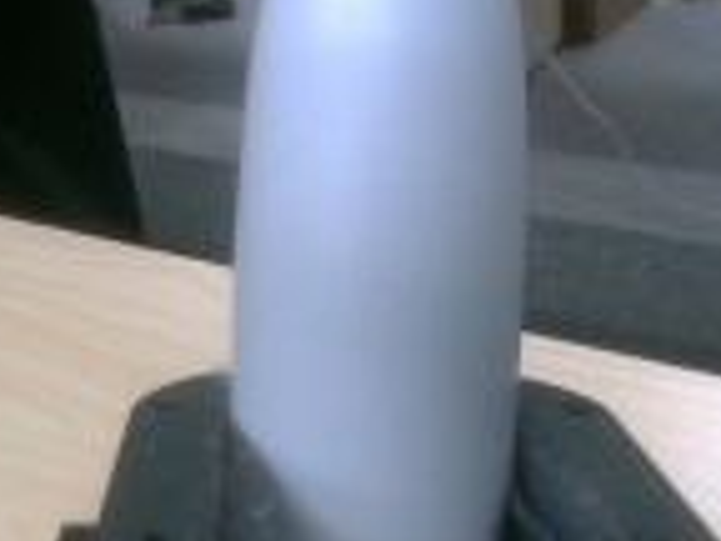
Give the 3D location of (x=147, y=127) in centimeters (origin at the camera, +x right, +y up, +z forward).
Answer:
(-44.5, 29.2, 226.8)

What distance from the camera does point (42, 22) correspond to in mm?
1403

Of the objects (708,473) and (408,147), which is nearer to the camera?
(408,147)

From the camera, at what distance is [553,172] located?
6.497 feet

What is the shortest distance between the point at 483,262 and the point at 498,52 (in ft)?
0.056

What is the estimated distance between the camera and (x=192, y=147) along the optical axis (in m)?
2.171

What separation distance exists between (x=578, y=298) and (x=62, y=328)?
1.287 metres

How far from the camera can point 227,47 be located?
101.18 inches

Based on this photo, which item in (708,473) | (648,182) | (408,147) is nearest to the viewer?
(408,147)

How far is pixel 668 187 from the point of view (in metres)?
1.904

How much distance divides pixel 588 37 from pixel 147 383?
2109mm

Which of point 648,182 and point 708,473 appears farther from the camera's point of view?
point 648,182

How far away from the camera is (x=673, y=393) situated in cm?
39.9

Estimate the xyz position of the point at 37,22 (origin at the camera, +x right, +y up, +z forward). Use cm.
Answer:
(-41.3, 31.3, 139.0)

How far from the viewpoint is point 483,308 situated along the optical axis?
90mm

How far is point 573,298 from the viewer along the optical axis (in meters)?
1.678

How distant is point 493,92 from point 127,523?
45 mm

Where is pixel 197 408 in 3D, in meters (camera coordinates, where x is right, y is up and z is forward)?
(-0.015, -0.013, 0.097)

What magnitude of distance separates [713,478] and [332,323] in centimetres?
30.4

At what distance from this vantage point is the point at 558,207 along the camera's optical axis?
1884 mm

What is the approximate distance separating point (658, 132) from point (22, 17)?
46.60 inches

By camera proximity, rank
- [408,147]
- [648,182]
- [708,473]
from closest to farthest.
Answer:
[408,147]
[708,473]
[648,182]
